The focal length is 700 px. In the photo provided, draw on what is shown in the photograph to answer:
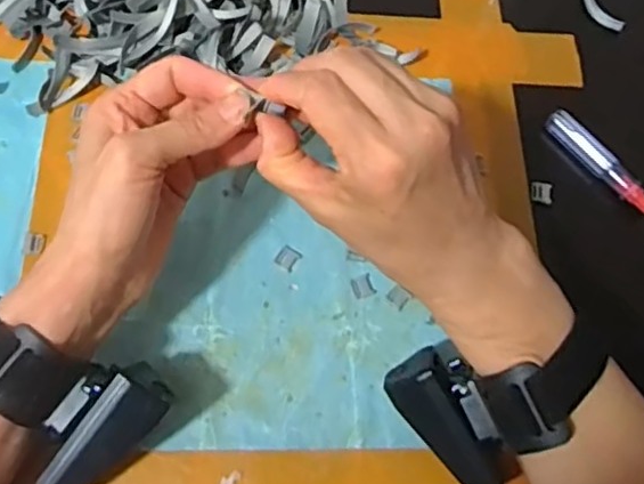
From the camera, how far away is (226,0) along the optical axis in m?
0.446

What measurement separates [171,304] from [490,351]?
17.9cm

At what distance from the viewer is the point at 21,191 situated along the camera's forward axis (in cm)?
41.6

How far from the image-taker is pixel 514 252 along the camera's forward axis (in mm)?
331

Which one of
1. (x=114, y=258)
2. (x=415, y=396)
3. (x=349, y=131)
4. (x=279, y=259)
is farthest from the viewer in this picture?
(x=279, y=259)

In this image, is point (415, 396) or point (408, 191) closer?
point (408, 191)

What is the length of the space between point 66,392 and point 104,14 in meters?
0.233

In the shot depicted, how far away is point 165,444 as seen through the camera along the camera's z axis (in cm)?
38.1

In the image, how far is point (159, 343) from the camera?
1.302ft

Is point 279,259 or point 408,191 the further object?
point 279,259

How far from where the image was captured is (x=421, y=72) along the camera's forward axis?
465 mm

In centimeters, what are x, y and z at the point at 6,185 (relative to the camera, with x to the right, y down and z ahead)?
(-19.3, -3.4, 41.8)

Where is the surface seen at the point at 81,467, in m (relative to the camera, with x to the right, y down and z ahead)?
(-0.114, 0.105, 0.341)

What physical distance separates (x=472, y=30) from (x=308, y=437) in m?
0.291

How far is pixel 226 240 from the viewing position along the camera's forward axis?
1.381 feet

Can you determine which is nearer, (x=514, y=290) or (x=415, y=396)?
(x=514, y=290)

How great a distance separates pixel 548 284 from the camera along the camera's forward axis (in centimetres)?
33.7

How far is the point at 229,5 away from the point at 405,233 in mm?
228

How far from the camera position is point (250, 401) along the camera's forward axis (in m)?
0.393

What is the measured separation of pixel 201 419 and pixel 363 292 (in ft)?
0.374

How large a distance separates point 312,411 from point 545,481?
11.8 centimetres

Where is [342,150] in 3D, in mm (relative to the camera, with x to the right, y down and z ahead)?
(8, -37, 281)

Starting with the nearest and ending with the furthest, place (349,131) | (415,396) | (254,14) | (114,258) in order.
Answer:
(349,131) < (114,258) < (415,396) < (254,14)
